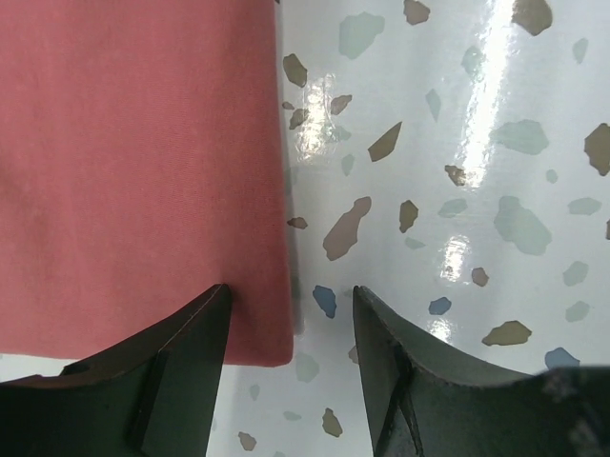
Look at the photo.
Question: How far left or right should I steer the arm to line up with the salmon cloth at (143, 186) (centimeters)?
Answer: 6.5 cm left

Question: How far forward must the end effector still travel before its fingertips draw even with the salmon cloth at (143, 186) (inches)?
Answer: approximately 1.7 in

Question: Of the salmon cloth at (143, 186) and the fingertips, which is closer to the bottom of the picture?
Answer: the fingertips

